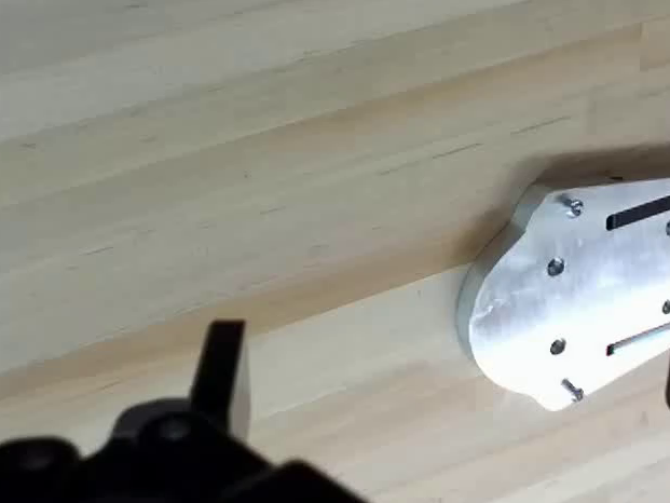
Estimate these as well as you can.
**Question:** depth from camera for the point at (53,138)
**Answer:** About 41.2 cm

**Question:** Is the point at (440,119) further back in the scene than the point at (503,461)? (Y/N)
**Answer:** N

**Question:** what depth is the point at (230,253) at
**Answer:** About 48.3 cm

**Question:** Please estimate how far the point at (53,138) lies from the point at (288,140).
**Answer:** About 13.1 cm

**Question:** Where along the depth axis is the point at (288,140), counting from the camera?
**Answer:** About 46.2 cm

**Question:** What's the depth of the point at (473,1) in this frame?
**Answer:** About 46.4 cm

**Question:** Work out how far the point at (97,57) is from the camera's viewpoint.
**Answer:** About 40.2 cm

